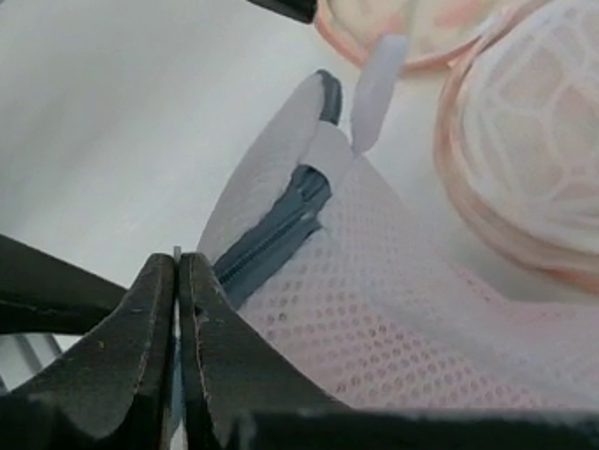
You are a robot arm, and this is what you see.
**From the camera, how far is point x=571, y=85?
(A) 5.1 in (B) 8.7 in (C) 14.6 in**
C

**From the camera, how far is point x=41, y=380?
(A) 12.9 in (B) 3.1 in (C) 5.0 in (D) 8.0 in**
B

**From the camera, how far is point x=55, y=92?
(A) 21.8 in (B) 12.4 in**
A

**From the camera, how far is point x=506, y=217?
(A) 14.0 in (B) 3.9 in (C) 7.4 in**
A

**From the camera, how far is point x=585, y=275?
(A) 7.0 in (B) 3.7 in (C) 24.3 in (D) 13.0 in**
D

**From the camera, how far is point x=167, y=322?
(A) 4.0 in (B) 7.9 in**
A

